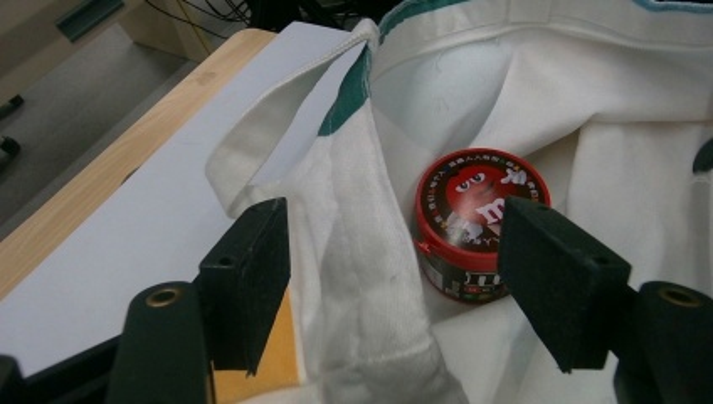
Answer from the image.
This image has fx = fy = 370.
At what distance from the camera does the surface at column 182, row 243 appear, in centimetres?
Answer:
29.0 cm
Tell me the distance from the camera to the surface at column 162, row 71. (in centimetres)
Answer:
155.4 cm
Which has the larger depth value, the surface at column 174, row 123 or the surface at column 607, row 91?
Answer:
the surface at column 174, row 123
